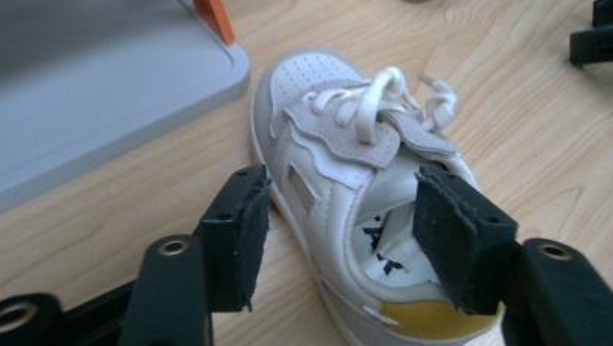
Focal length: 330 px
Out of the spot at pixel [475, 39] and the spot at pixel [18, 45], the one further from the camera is the spot at pixel [475, 39].
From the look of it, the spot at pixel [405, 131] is 9.4 cm from the camera.
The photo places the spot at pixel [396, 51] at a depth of 23.6 cm.
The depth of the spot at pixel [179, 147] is 17.8 cm.
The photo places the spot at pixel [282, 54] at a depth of 22.2 cm.
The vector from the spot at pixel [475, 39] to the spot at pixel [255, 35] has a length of 17.2 cm.
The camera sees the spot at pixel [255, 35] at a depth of 22.8 cm.
